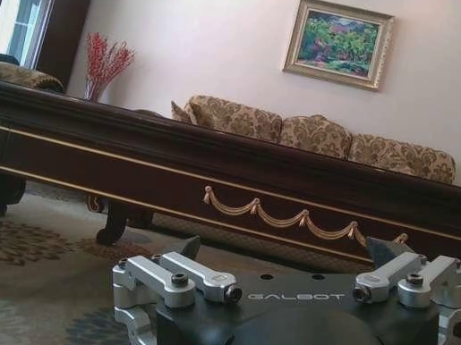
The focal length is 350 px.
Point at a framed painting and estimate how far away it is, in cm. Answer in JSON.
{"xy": [338, 41], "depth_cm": 291.5}
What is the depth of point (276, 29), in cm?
296.1
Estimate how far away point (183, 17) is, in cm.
301.3
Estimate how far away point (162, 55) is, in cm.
300.0
